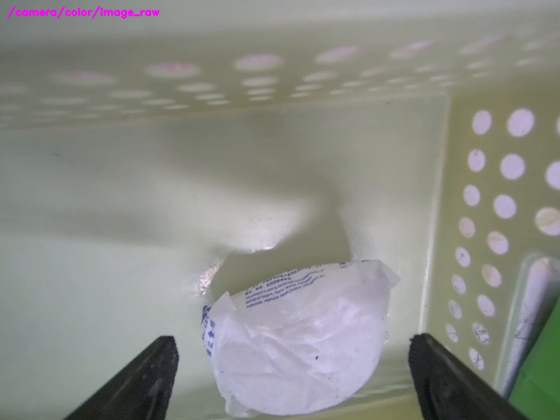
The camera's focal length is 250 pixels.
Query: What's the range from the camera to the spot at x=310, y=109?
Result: 11.1 centimeters
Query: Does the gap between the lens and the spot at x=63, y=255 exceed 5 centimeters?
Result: yes
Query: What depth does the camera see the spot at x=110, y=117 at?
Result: 10.7 centimeters
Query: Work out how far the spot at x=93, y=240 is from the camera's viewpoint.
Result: 12.3 centimeters
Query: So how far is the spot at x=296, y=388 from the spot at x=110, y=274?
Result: 10.8 centimeters
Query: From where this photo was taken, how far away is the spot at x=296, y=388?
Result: 12.8 centimeters
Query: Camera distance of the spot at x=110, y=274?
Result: 12.9 centimeters
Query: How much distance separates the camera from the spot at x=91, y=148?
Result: 11.1 centimeters
